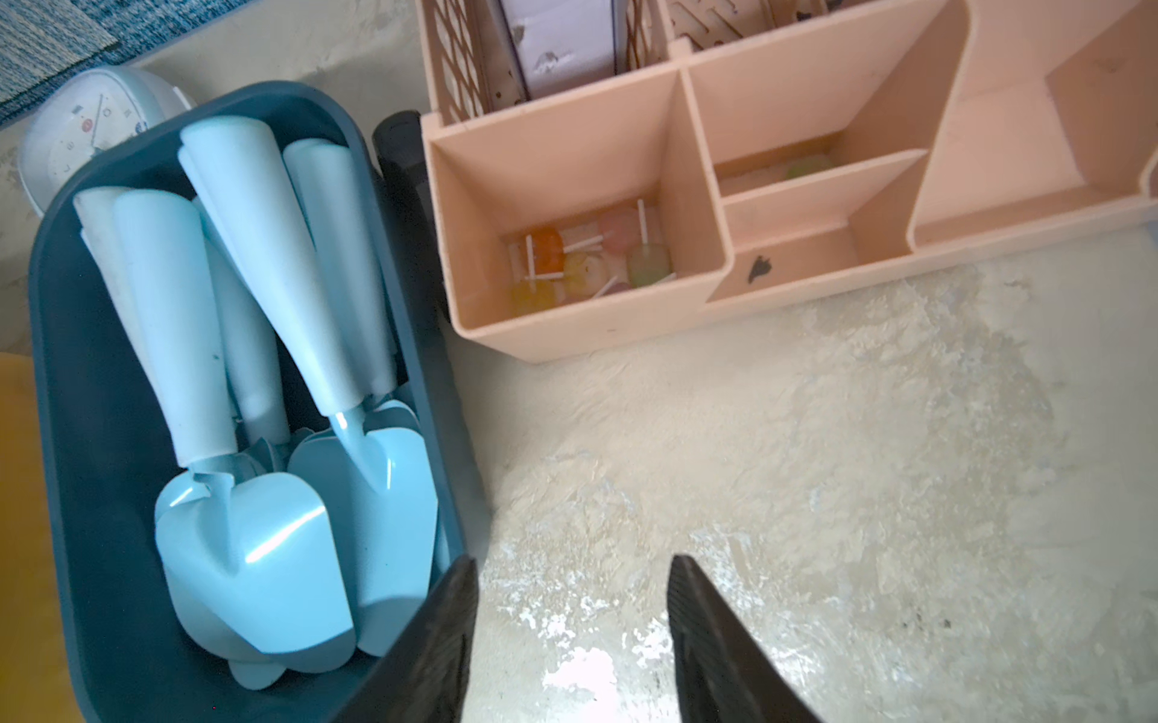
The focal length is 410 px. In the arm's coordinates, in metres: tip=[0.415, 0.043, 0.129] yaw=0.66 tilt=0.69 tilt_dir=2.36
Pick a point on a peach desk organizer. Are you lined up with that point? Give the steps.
Peach desk organizer: pixel (979, 111)
Going straight down, the gripper lands at: (597, 518)
Offset right in the picture ≈ 0.163 m
Offset up in the picture ≈ 0.162 m
Picture right, in the arm's axes = (cos(yaw), sin(yaw)) = (cos(0.66), sin(0.66)) = (0.790, 0.613)
Picture up, in the arm's axes = (-sin(yaw), cos(yaw)) = (-0.613, 0.790)
Move = offset right · picture right + offset up · picture up = 0.163 · (0.790, 0.613) + 0.162 · (-0.613, 0.790) = (0.029, 0.228) m
New position = tip + move = (0.415, 0.043) + (0.029, 0.228) = (0.444, 0.271) m
Distance to move = √(0.029² + 0.228²) = 0.230 m
Lined up (within 0.02 m)? 0.230 ≥ 0.02, so no
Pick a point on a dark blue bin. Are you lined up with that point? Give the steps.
Dark blue bin: pixel (142, 673)
Going straight down, the gripper lands at: (597, 518)
Offset right in the picture ≈ -0.188 m
Offset up in the picture ≈ -0.056 m
Picture right, in the arm's axes = (cos(yaw), sin(yaw)) = (cos(0.66), sin(0.66)) = (0.790, 0.613)
Picture up, in the arm's axes = (-sin(yaw), cos(yaw)) = (-0.613, 0.790)
Move = offset right · picture right + offset up · picture up = -0.188 · (0.790, 0.613) + (-0.056) · (-0.613, 0.790) = (-0.114, -0.159) m
New position = tip + move = (0.415, 0.043) + (-0.114, -0.159) = (0.301, -0.116) m
Distance to move = √((-0.114)² + (-0.159)²) = 0.196 m
Lined up (within 0.02 m)? 0.196 ≥ 0.02, so no
